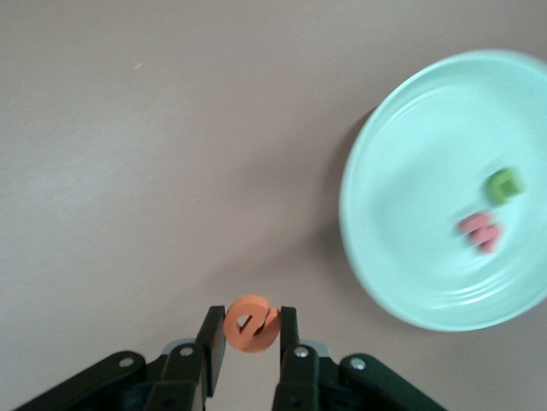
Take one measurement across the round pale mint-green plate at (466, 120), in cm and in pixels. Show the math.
Actual span ≈ 19.3 cm
Edge pixels: (443, 60), (443, 330)
Span in pixels = 330 - 60 = 270 px
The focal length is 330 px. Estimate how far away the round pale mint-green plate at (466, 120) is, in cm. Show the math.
Distance from the camera = focal length · actual span / span in pixels = 330 · 19.3 / 270 = 23.6 cm
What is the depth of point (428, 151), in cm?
24.6
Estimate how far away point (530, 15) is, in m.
0.244
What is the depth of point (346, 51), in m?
0.234
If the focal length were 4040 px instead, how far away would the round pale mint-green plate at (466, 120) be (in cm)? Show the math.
Distance from the camera = focal length · actual span / span in pixels = 4040 · 19.3 / 270 = 288.8 cm
